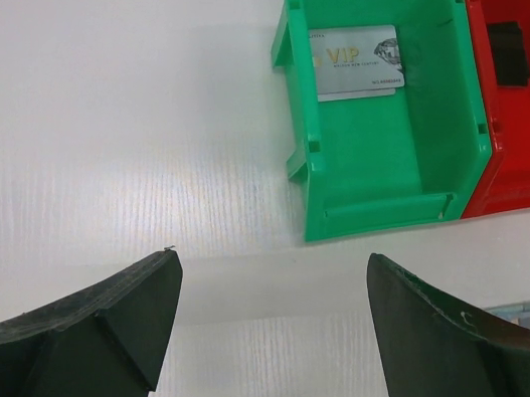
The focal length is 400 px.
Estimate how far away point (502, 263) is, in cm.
33.1
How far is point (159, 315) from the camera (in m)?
0.124
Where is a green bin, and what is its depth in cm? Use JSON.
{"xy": [390, 211], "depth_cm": 27.5}
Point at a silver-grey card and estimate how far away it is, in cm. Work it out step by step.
Pixel: (357, 62)
Edges: (353, 27), (360, 97)
Apparent span = sqrt((360 - 353)**2 + (97 - 27)**2) = 70 px
True span ~ 5.8 cm
Depth = focal length * true span / apparent span = 400 * 5.8 / 70 = 33.1 cm
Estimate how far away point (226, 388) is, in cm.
28.8
